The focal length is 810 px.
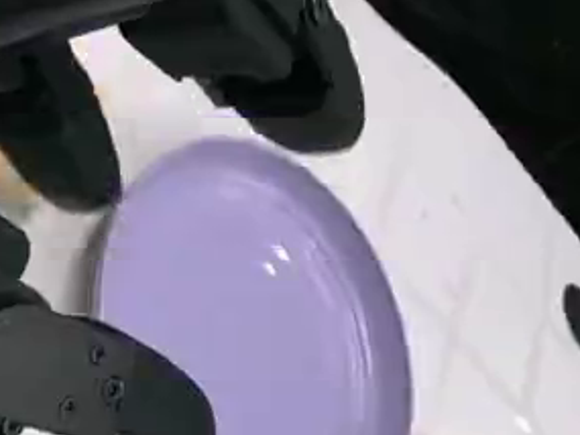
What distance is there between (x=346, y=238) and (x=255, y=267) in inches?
2.42

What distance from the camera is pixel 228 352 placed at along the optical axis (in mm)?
373

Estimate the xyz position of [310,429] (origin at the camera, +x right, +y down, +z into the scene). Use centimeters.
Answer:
(0.9, 10.3, 39.6)

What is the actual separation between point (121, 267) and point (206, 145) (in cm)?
7.8

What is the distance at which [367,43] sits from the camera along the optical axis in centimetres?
57.0

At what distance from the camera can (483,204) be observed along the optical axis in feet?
2.030

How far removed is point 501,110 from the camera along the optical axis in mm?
927

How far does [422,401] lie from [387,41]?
26.3 cm

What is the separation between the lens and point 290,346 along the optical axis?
40.4 centimetres

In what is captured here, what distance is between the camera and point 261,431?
373 mm

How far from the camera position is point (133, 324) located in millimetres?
336

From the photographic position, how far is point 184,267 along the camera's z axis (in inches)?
14.49

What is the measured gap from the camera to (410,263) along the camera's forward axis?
1.705ft

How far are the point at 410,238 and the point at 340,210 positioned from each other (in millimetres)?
106

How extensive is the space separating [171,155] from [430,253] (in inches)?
9.27

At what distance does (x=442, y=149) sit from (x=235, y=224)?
24.9 centimetres

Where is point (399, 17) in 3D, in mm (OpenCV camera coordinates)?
(120, -222, 893)

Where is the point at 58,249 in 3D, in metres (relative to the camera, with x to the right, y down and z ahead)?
(-0.096, 0.013, 0.326)
